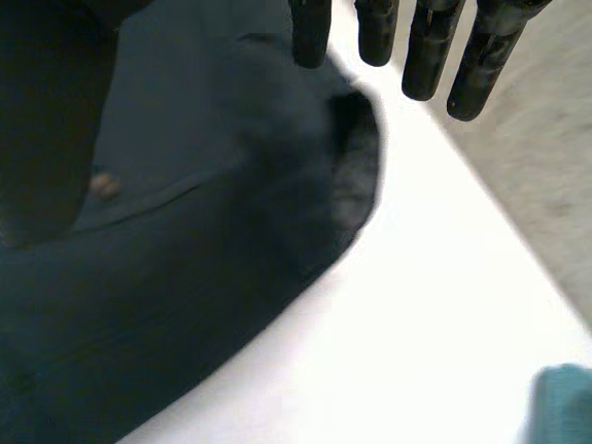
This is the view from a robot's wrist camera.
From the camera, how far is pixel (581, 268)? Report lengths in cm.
Approximately 60.0 centimeters.

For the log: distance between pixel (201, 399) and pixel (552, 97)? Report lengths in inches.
Around 25.5 inches.

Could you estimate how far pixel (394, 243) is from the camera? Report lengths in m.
It's 0.396 meters away.

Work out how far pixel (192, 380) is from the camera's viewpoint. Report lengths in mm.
211 millimeters.

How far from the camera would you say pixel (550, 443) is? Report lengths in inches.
Somewhere near 12.1 inches.

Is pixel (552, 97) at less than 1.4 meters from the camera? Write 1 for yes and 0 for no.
1

